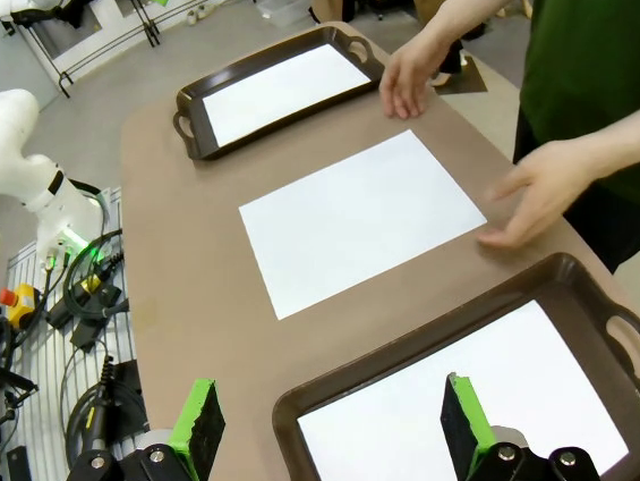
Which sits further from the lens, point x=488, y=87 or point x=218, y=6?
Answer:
point x=218, y=6
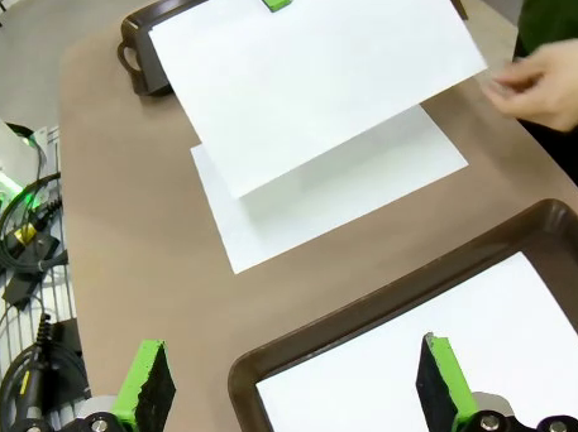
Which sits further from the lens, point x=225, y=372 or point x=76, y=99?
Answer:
point x=76, y=99
